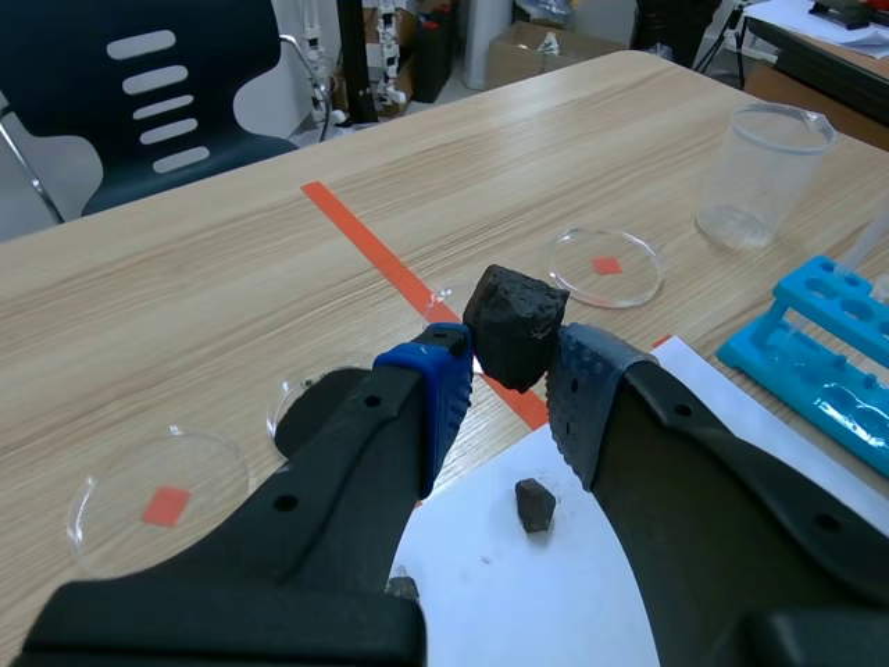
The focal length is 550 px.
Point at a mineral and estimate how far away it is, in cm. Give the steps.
Location: (514, 327)
Opposite edges: (493, 379), (529, 277)
Apparent size = sqrt((529 - 493)^2 + (379 - 277)^2) = 108 px
Real size ≈ 3.0 cm
Depth = focal length * real size / apparent size = 550 * 3.0 / 108 = 15.3 cm
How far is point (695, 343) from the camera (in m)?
0.387
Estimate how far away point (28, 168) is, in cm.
76.5
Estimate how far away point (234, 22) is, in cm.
93.4
